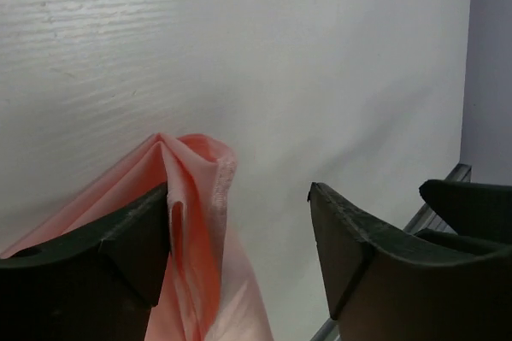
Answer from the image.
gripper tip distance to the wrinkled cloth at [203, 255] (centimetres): 3.5
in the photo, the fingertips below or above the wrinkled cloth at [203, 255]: above
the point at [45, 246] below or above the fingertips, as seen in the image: below
